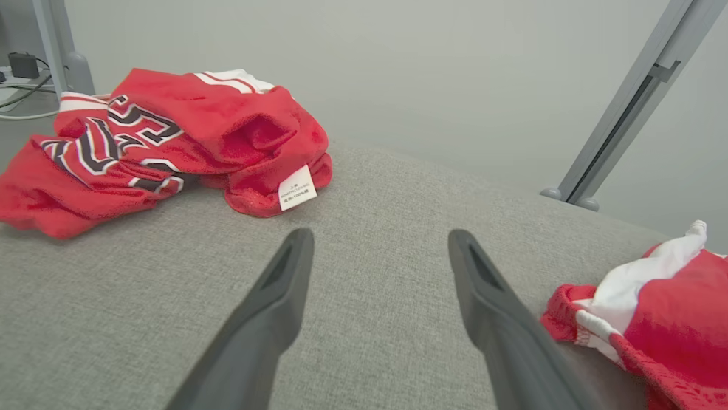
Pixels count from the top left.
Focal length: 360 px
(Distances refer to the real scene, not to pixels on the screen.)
The segment joining pixel (132, 205) and pixel (216, 292) has a length of 82 millimeters.
Seen from the camera, pixel (132, 205) lies at a depth of 233 millimeters.
Depth-wise, of pixel (227, 211) and pixel (216, 292), the nearer is pixel (216, 292).
The picture puts pixel (572, 40) at a depth of 519 millimeters.
Measured point to point, pixel (227, 211) and pixel (572, 40) are 546 millimeters apart.
Looking at pixel (183, 243) and pixel (112, 23), what sits nearer the lens is pixel (183, 243).
The depth at pixel (582, 258) is 283 millimeters.
From pixel (183, 243) to pixel (112, 23) it is 682 millimeters.
